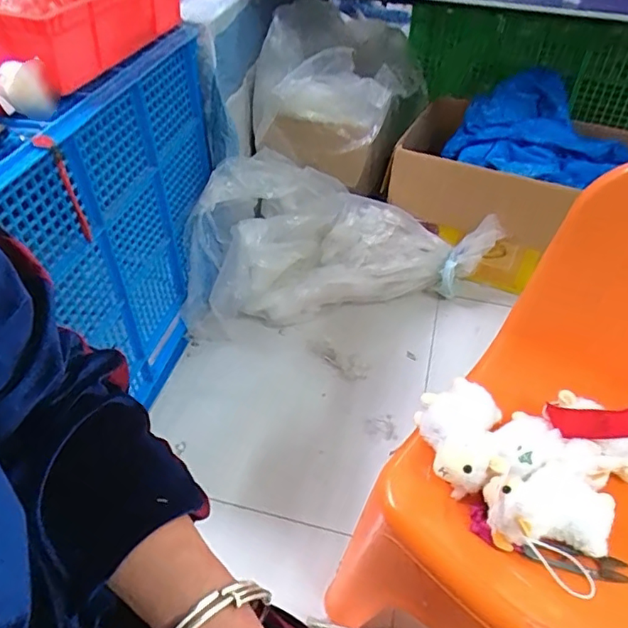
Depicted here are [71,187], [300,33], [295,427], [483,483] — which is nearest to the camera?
[483,483]

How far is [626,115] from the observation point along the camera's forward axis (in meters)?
1.47

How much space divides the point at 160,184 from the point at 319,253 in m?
0.36

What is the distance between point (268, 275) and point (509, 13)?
2.193 ft

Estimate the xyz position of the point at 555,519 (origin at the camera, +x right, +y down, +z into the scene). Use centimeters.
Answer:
(22.4, 19.1, 49.7)

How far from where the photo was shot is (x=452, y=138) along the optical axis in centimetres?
119.8

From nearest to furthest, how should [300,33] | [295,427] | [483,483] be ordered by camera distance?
1. [483,483]
2. [295,427]
3. [300,33]

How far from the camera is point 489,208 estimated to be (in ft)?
3.62

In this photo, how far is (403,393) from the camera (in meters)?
1.01

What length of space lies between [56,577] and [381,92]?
103.8 centimetres

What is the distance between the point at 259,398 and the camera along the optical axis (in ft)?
3.41

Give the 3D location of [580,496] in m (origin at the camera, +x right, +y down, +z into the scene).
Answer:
(0.255, 0.175, 0.511)

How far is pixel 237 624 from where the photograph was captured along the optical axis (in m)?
0.27

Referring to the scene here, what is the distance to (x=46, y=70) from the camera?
657 millimetres

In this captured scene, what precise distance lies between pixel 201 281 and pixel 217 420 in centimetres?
27.3

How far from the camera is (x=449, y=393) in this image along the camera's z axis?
22.65 inches

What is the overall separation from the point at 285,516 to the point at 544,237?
2.496ft

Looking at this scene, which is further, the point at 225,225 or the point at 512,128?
the point at 512,128

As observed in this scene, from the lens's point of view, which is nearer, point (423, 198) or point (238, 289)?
point (238, 289)

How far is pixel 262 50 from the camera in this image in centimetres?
108.0

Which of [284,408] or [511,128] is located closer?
[284,408]

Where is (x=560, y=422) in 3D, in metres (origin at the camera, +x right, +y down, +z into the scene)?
(0.257, 0.113, 0.558)

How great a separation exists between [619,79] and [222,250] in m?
1.01
